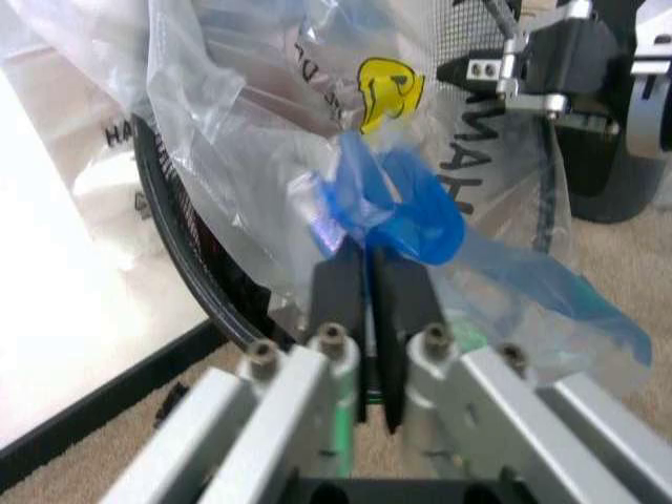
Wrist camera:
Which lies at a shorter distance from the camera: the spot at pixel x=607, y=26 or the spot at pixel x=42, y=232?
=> spot at pixel x=607, y=26
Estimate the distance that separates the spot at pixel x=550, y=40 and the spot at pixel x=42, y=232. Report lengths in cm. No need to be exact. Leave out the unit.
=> 51
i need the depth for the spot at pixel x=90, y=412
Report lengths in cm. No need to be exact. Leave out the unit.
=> 50
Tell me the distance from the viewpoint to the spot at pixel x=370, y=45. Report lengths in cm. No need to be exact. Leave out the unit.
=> 24
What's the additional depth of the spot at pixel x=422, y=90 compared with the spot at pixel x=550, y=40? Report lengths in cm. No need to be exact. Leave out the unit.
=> 9
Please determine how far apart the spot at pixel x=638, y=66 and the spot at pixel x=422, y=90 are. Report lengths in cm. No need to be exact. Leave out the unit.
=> 13
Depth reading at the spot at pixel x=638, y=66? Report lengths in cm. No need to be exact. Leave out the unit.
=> 15
